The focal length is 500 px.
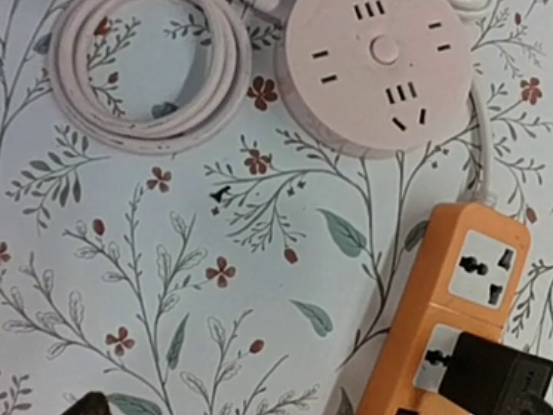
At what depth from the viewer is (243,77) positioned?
0.830 feet

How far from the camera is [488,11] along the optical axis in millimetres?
269

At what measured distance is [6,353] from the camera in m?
0.23

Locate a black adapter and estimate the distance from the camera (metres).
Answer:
(492, 380), 0.198 metres

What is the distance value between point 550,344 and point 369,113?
19.0 centimetres

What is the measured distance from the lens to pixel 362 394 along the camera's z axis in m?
0.26

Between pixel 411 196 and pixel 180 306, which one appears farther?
pixel 411 196

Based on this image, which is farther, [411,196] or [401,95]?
[411,196]

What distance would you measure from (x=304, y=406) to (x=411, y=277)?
0.09 m

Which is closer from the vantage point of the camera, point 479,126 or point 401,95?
point 401,95

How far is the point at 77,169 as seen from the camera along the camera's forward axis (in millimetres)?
239

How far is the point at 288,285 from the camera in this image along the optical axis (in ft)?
0.83

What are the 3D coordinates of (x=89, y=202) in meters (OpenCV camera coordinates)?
(-0.093, -0.002, 0.240)

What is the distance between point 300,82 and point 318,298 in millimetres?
109

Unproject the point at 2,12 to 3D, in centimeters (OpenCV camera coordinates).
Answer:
(-15.1, -10.2, 23.3)

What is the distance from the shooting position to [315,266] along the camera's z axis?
25.7 cm

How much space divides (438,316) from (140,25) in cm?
21.0

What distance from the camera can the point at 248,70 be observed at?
253 millimetres
